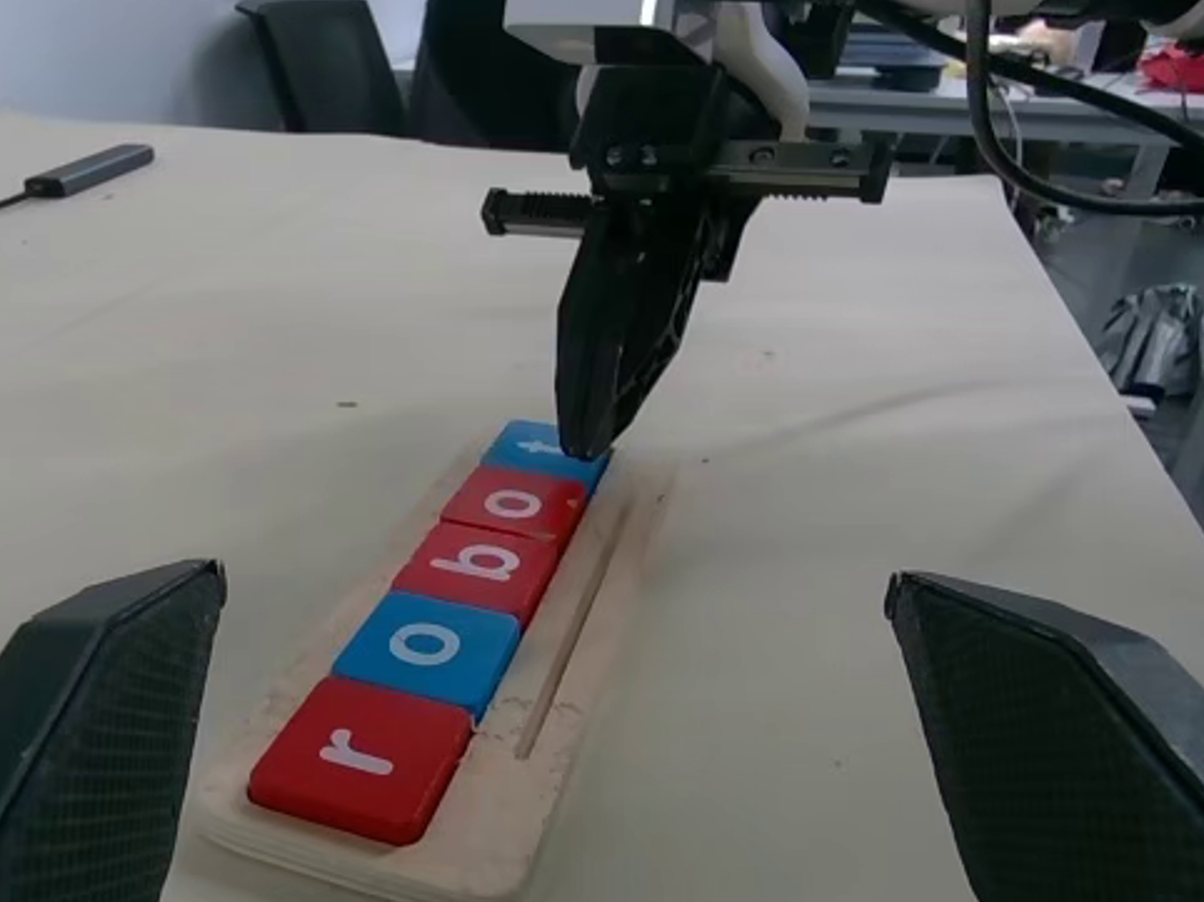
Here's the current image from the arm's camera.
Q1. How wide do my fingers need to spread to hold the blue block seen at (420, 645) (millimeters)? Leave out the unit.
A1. 35

